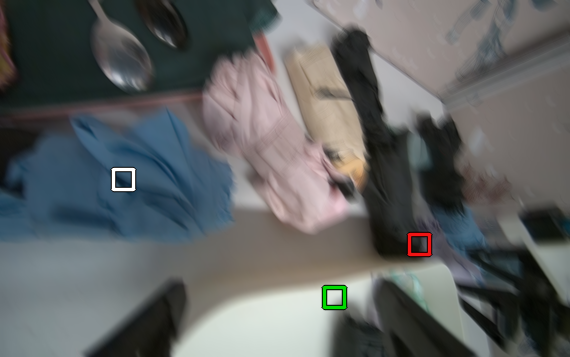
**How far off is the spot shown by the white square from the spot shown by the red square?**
34.3 cm

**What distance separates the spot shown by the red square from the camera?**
28.3 cm

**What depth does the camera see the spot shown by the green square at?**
24.9 cm

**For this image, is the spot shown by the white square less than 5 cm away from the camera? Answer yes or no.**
no

